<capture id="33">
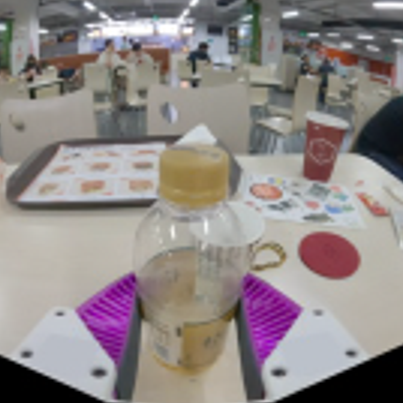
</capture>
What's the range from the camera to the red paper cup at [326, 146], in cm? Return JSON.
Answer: {"value_cm": 45.3}
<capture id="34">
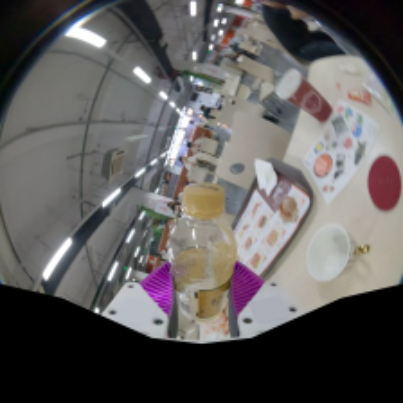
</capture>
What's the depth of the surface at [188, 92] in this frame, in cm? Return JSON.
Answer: {"value_cm": 616.1}
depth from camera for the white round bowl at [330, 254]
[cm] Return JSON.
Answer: {"value_cm": 17.2}
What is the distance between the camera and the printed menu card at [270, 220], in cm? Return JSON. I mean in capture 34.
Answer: {"value_cm": 39.9}
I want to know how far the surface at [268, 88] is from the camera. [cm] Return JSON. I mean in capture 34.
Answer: {"value_cm": 132.1}
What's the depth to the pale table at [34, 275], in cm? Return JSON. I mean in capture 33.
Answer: {"value_cm": 25.8}
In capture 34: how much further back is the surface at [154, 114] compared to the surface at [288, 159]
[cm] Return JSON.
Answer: {"value_cm": 541.9}
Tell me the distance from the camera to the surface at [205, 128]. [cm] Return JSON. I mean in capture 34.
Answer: {"value_cm": 575.1}
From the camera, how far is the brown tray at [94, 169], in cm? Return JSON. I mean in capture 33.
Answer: {"value_cm": 48.7}
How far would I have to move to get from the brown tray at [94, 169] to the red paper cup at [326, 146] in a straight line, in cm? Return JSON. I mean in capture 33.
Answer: {"value_cm": 45.3}
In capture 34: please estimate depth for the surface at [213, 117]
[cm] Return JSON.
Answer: {"value_cm": 419.1}
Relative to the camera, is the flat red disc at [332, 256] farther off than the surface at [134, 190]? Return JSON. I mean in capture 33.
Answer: {"value": false}
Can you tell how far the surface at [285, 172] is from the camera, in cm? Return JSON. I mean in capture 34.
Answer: {"value_cm": 36.0}
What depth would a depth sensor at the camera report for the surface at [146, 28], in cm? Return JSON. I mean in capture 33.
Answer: {"value_cm": 612.1}
